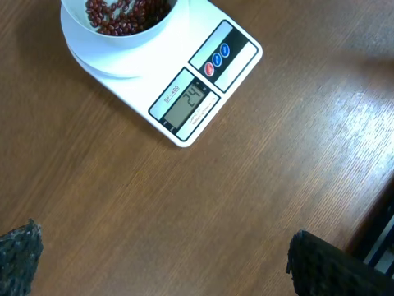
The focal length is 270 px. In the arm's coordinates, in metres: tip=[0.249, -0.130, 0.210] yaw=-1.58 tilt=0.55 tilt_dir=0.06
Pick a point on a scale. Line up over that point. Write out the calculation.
Scale: pixel (194, 95)
Where the gripper would land: (176, 195)
Offset right in the image ≈ 0.020 m
Offset up in the image ≈ 0.115 m
Image right, in the arm's axes = (cos(yaw), sin(yaw)) = (cos(-1.58), sin(-1.58)) = (-0.009, -1.000)
Image up, in the arm's axes = (-sin(yaw), cos(yaw)) = (1.000, -0.009)
Move = offset right × image right + offset up × image up = 0.020 × (-0.009, -1.000) + 0.115 × (1.000, -0.009) = (0.115, -0.021) m
New position = tip + move = (0.249, -0.130) + (0.115, -0.021) = (0.364, -0.151) m
Distance to move = √(0.115² + (-0.021)²) = 0.117 m
Lined up already (within 0.02 m)? 0.117 ≥ 0.02, so no
